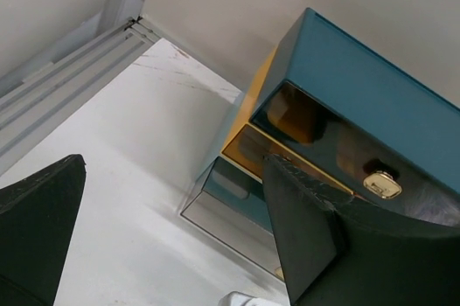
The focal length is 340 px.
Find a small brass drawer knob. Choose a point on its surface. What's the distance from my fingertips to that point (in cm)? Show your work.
Where the fingertips would meet: at (170, 161), depth ~ 14.9 cm
Small brass drawer knob: at (380, 184), depth ~ 38.5 cm
Ahead = object depth - fingertip depth = 38.5 - 14.9 = 23.6 cm
Right of the fingertips ~ 22.9 cm
Down from the fingertips ~ 5.2 cm
Distance = sqrt(ahead**2 + right**2 + down**2) = sqrt(23.6**2 + 22.9**2 + 5.2**2) = 33.3 cm
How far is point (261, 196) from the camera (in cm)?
56.0
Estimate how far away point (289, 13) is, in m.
0.633
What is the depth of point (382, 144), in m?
0.371
